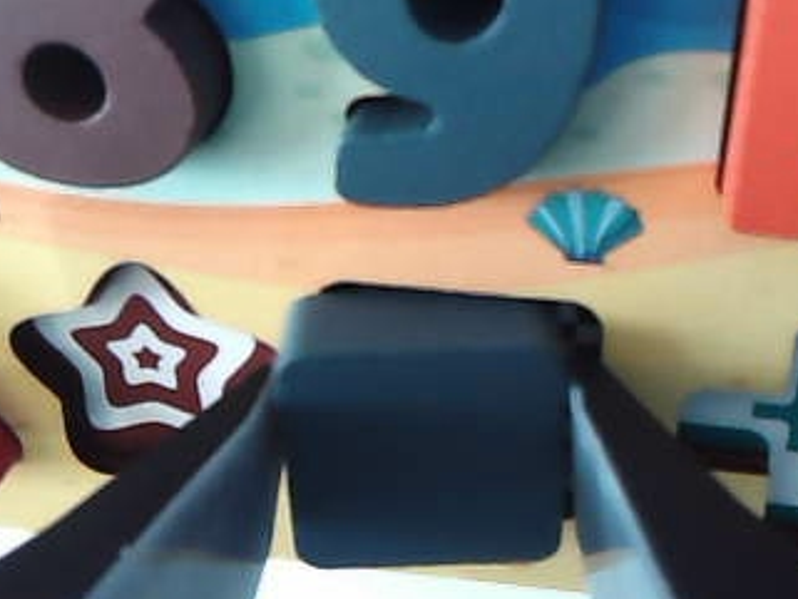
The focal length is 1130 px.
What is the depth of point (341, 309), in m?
0.130
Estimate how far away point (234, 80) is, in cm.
12.6
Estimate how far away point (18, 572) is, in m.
0.079
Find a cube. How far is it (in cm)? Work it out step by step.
Pixel: (421, 433)
Endpoints: (419, 565), (441, 293)
Size in the image = √((441 - 419)² + (565 - 293)²) = 273 px
Physical size ≈ 3.0 cm
Depth = focal length × physical size / size in the image = 1130 × 3.0 / 273 = 12.4 cm
